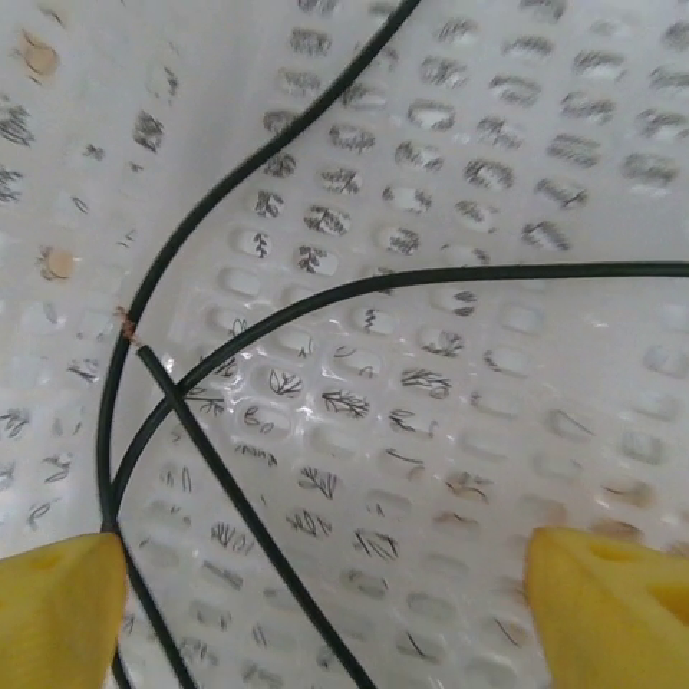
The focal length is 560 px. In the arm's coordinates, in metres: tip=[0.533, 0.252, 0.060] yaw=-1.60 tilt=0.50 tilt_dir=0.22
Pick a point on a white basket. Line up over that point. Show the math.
White basket: pixel (404, 431)
Where the gripper would land: (345, 509)
Gap right in the image ≈ 0.013 m
Gap up in the image ≈ 0.017 m
Image right, in the arm's axes = (cos(yaw), sin(yaw)) = (cos(-1.60), sin(-1.60)) = (-0.029, -1.000)
Image up, in the arm's axes = (-sin(yaw), cos(yaw)) = (1.000, -0.029)
Move = gap right × image right + gap up × image up = 0.013 × (-0.029, -1.000) + 0.017 × (1.000, -0.029) = (0.017, -0.013) m
Goal = tip + move = (0.533, 0.252) + (0.017, -0.013) = (0.550, 0.239) m
Length of the move = √(0.017² + (-0.013)²) = 0.021 m
Already lined up (within 0.02 m)? 0.021 ≥ 0.02, so no
